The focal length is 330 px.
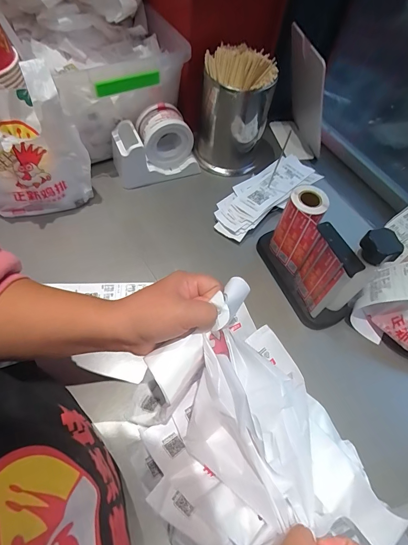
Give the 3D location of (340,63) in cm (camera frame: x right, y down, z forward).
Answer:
(29.3, -44.7, 69.9)

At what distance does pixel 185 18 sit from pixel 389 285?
524 mm

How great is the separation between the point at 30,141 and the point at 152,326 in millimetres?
358

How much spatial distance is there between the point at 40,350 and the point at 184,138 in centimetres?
45.7

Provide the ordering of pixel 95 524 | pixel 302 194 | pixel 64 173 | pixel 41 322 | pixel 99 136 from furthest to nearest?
pixel 99 136, pixel 64 173, pixel 302 194, pixel 41 322, pixel 95 524

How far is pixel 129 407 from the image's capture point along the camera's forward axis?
0.40 metres

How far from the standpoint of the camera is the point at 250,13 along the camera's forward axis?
1.833 feet

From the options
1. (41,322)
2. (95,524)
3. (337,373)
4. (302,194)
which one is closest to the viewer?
(95,524)

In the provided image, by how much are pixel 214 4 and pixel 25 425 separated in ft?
2.07

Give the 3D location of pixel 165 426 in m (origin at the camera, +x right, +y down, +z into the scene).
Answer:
(-0.043, 0.172, 0.366)

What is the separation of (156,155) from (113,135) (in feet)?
0.26

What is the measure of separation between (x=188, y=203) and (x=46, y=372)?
0.38 metres

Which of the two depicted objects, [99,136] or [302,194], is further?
[99,136]

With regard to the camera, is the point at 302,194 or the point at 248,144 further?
the point at 248,144

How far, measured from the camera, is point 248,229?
560 mm

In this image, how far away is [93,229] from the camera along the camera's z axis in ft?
2.02

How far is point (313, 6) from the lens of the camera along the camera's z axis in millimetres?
598

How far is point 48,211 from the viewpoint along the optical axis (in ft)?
1.83

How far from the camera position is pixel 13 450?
0.644 feet

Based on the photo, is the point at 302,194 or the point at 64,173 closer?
the point at 302,194

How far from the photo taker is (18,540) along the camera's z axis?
5.68 inches

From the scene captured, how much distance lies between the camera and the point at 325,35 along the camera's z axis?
0.67 meters

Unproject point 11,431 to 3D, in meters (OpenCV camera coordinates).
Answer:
(-0.121, 0.099, 0.205)
